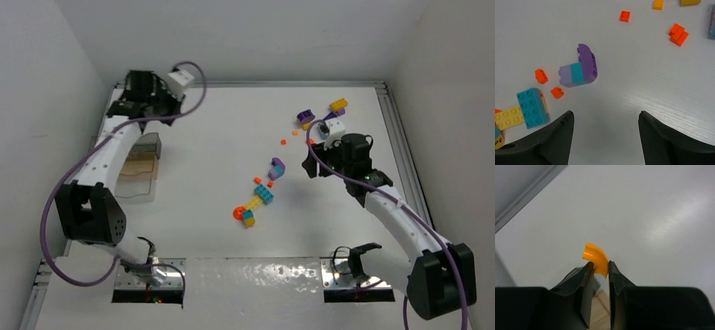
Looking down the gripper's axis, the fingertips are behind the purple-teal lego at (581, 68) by 125 mm.
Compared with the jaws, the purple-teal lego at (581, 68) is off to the left.
